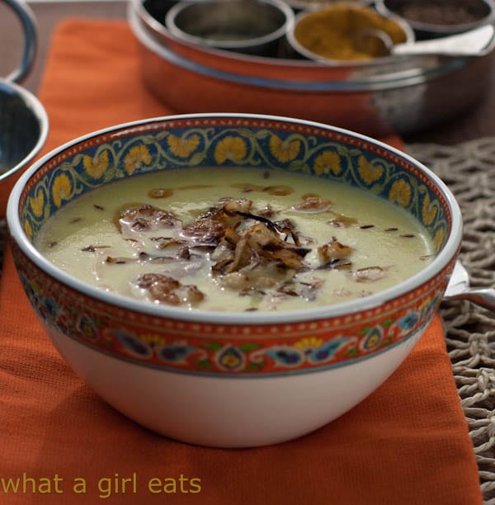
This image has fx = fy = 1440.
[request] how far past the white ceramic bowl at pixel (225, 345) is the creamy soup at pixel (233, 240), depth-wise
[reply] 7.0 cm
[request] How far from the decorated bowl rim at pixel (238, 318) is the white ceramic bowl at pixel (225, 345)?
[reply] 1.1 cm
[request] Distance of the spot at pixel (106, 328) from the lens?
[reply] 46.9 cm
